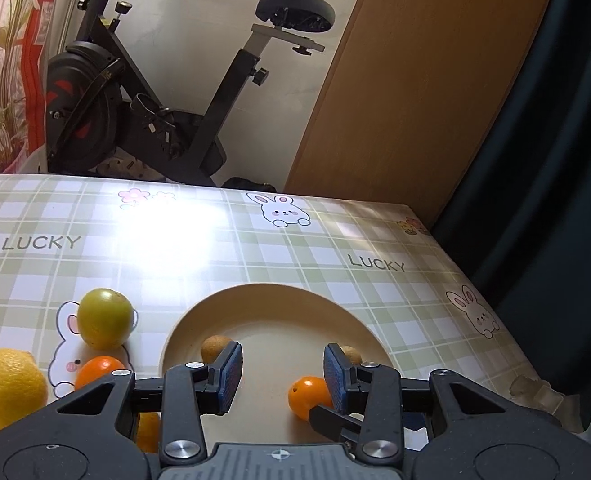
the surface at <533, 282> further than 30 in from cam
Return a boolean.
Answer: False
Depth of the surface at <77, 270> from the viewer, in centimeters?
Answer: 26.9 cm.
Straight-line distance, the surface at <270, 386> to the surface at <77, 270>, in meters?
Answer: They're about 0.208 m apart.
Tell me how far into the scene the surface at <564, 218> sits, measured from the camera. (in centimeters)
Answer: It's 38.2 cm away.
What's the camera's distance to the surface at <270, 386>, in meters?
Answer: Approximately 0.246 m.
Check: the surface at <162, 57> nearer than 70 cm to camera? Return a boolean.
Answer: False
